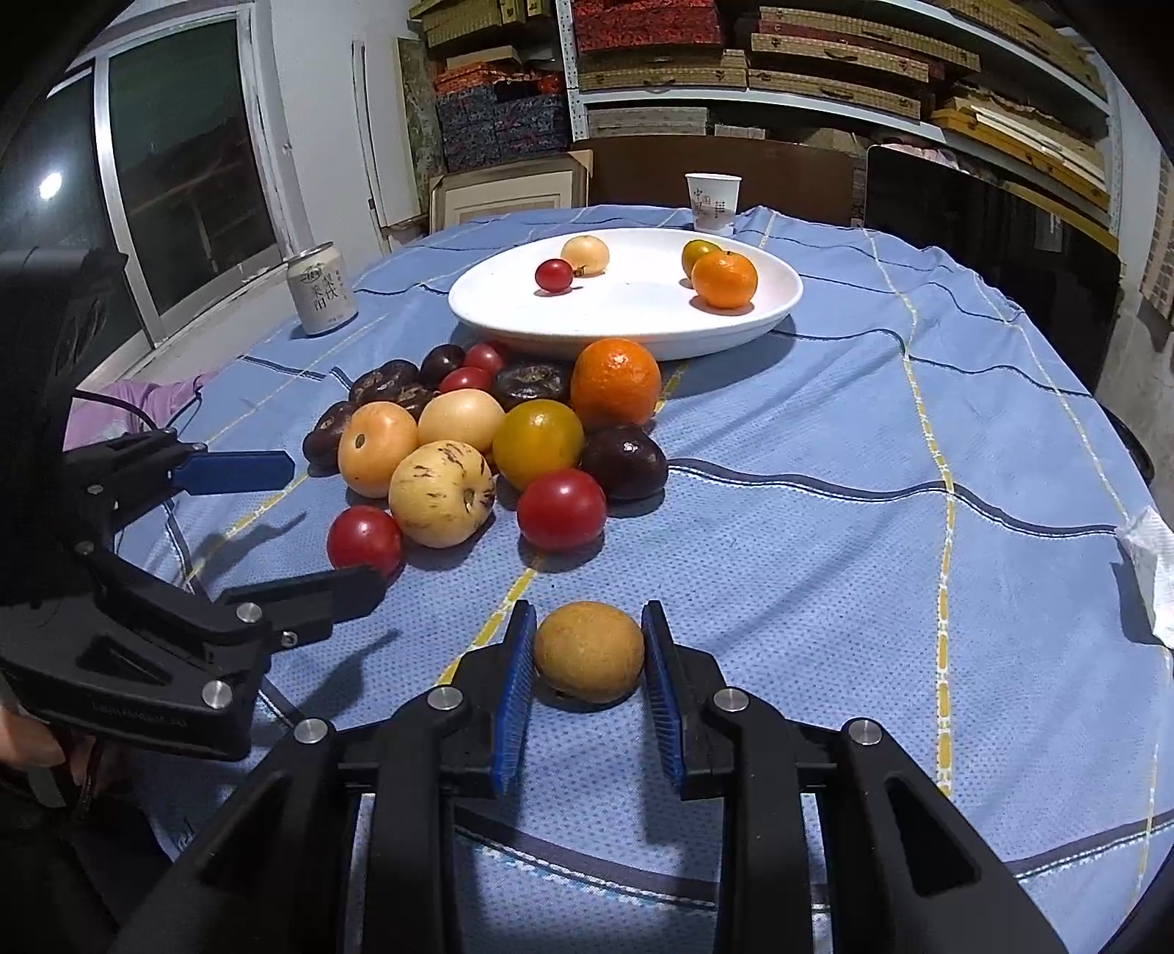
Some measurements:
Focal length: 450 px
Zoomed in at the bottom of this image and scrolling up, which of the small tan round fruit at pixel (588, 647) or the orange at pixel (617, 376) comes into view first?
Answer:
The small tan round fruit
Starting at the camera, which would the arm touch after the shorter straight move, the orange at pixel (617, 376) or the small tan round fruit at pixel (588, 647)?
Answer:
The small tan round fruit
